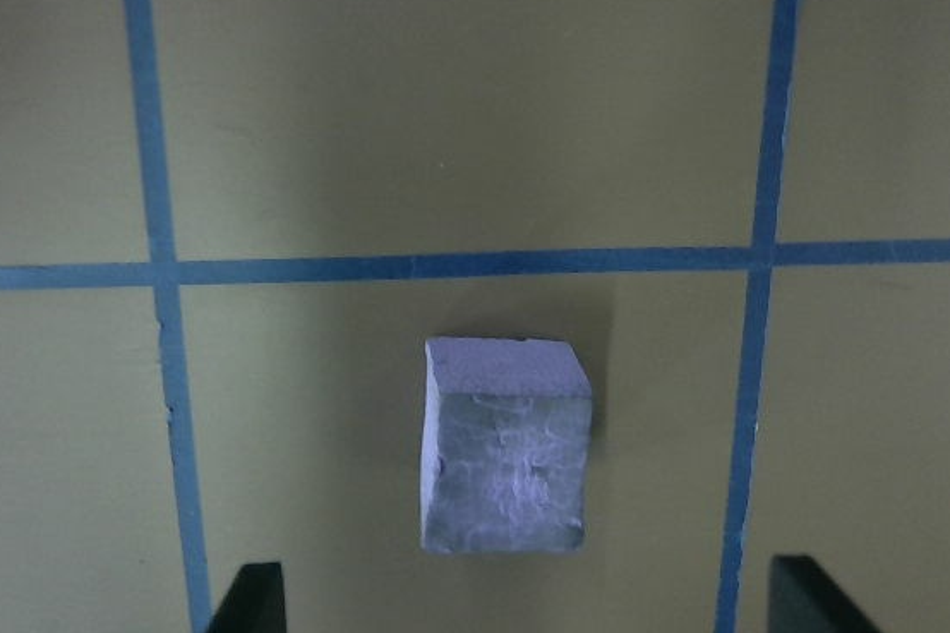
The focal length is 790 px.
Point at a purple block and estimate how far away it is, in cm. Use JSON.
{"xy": [510, 402], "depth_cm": 27.4}
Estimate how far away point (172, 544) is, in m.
0.347
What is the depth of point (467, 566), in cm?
35.7
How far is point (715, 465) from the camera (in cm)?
35.1
